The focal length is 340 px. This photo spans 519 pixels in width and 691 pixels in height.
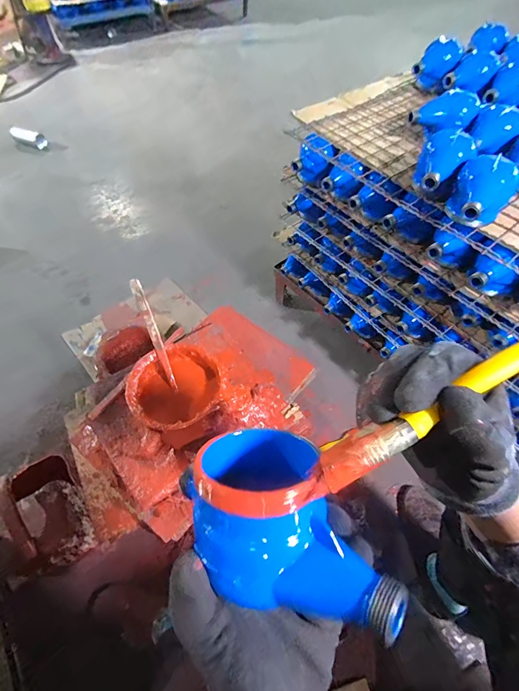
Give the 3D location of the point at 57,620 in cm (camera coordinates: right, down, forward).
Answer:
(-40.4, 55.1, 67.4)

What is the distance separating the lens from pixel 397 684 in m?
0.62

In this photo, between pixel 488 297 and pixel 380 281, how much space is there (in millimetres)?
236

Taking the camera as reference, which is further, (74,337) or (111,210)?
(111,210)

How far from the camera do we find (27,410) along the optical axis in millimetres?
1040

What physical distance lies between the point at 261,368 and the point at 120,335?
599 millimetres

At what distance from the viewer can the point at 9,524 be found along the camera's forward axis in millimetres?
541

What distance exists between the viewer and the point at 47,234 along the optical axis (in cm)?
155.8

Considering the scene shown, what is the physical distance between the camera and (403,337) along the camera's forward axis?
0.83m

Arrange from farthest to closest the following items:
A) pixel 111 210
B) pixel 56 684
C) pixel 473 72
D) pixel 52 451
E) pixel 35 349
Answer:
1. pixel 111 210
2. pixel 35 349
3. pixel 52 451
4. pixel 473 72
5. pixel 56 684

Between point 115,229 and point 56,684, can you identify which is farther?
point 115,229

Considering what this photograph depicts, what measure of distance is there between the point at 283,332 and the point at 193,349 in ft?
2.09

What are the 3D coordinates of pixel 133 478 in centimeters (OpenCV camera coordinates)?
(-19.4, 20.6, 52.1)

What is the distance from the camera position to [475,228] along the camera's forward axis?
22.59 inches

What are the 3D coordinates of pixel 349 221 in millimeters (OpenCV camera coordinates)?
(195, -269, 738)

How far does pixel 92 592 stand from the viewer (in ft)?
2.47

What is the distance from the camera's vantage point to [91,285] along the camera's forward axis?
1348 millimetres

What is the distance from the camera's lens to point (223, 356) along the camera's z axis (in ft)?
2.17

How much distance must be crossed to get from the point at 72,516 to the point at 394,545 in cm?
68.2

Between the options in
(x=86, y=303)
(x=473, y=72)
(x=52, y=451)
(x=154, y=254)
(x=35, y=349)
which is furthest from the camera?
(x=154, y=254)

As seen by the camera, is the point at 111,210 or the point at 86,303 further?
the point at 111,210

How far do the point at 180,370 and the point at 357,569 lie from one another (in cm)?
43.7

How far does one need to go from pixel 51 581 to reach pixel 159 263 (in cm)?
111.5
